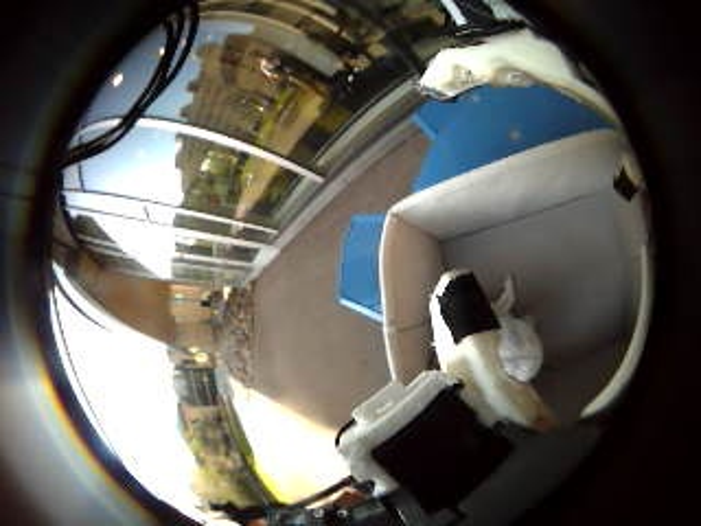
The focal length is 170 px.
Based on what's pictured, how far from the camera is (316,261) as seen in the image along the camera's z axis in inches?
72.77

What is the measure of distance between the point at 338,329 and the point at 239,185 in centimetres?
177.2

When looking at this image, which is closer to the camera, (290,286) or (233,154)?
(233,154)

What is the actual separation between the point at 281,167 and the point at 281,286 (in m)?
1.717

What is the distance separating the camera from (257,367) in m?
3.131

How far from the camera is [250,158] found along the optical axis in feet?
4.012

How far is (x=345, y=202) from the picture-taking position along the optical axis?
1.632 m

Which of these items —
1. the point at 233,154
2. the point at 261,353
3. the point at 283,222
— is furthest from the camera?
the point at 261,353

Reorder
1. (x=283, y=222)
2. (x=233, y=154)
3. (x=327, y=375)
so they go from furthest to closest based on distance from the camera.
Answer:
1. (x=283, y=222)
2. (x=327, y=375)
3. (x=233, y=154)

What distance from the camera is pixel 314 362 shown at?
1.686m

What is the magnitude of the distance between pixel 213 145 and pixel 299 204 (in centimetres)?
107.9

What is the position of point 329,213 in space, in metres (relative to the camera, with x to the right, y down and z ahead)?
(-0.194, -0.502, 1.793)

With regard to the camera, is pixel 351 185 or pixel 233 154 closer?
pixel 233 154

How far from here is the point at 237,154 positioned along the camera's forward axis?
1.134 metres

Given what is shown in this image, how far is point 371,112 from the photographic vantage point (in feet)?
3.546

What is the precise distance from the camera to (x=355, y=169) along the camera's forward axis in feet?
4.692

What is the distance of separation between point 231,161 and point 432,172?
1.696 metres

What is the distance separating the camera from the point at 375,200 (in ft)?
4.408

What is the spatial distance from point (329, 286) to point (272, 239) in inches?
50.78

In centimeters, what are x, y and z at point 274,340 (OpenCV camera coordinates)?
(-121.9, 137.7, 248.9)

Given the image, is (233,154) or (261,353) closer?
(233,154)

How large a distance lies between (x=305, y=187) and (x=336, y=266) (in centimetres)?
93.4

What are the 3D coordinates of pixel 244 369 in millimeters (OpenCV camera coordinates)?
(-2990, 3200, 3740)
